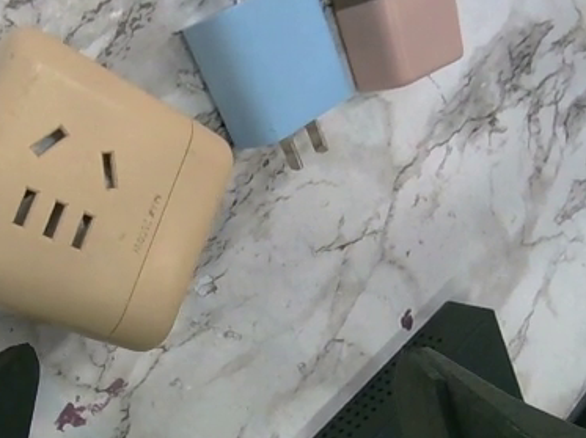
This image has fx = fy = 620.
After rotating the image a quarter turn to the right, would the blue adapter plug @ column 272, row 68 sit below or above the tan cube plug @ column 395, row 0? above
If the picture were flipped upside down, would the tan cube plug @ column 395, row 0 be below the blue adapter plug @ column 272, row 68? yes
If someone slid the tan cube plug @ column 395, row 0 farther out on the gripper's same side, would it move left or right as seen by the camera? right
